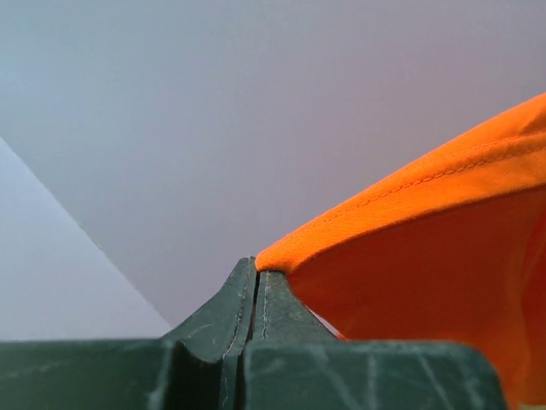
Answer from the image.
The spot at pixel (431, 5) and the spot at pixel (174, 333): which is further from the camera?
spot at pixel (431, 5)
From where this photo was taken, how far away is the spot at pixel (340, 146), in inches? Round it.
28
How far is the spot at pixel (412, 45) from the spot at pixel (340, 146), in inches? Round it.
8
